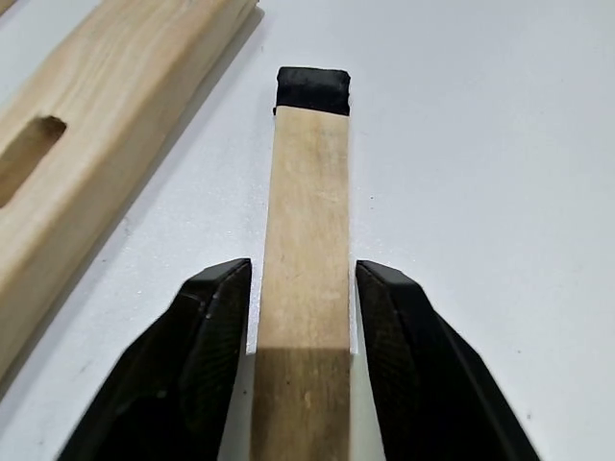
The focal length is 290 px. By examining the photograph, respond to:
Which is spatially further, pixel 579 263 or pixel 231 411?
pixel 579 263

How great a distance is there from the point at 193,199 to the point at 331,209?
0.179 ft

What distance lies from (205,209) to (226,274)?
0.134ft

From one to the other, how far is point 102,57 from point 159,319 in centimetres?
10.6

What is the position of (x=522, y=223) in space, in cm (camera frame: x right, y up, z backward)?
(8.6, 1.0, -11.7)

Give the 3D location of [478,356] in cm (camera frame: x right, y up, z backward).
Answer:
(3.5, -2.2, -6.0)

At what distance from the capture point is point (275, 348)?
8.7 centimetres

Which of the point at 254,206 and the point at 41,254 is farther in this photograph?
the point at 254,206

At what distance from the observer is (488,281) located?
109 millimetres

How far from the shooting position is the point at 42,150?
0.099 metres

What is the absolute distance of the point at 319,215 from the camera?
99 millimetres

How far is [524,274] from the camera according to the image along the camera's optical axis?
0.363 ft

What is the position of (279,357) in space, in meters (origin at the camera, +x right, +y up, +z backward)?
(-0.008, -0.032, -0.086)

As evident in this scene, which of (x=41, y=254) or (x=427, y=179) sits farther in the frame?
(x=427, y=179)

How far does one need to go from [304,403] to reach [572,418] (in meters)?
0.091

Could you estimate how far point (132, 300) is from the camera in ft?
0.329

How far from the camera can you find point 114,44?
11.0 centimetres

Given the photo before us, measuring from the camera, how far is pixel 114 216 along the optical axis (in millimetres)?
108

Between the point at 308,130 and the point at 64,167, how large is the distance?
0.266 ft

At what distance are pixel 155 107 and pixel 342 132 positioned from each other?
0.070 meters

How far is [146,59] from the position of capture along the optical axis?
10.9 centimetres
